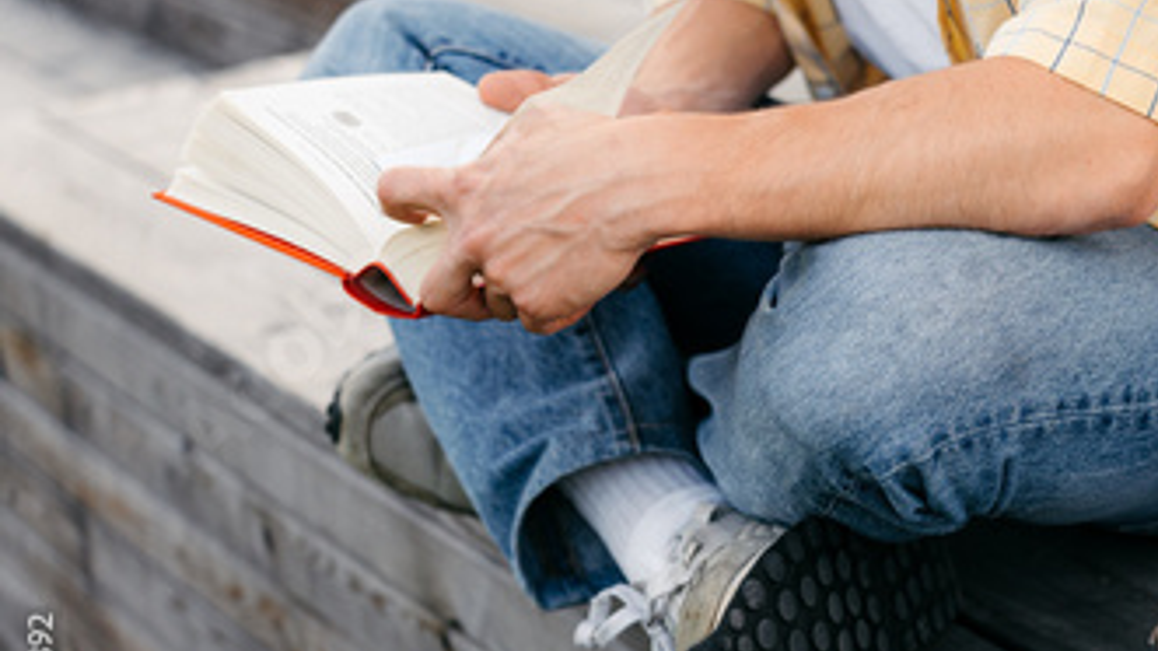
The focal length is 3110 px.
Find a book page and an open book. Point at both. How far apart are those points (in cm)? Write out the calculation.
Book page: pixel (369, 131), depth ≈ 149.8 cm
Open book: pixel (344, 155), depth ≈ 145.9 cm
Difference in the image plane ≈ 1.6 cm
Depth difference = 149.8 − 145.9 = 3.9 cm
Total distance = √(difference in the image plane² + depth difference²) = √(1.6² + 3.9²) = 4.2 cm
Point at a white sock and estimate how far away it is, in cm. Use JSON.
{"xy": [641, 505], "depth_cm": 149.5}
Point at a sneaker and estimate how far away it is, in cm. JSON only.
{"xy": [778, 628], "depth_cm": 138.2}
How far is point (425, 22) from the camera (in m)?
1.70
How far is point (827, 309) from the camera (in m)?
1.36
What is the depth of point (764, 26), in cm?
173.0
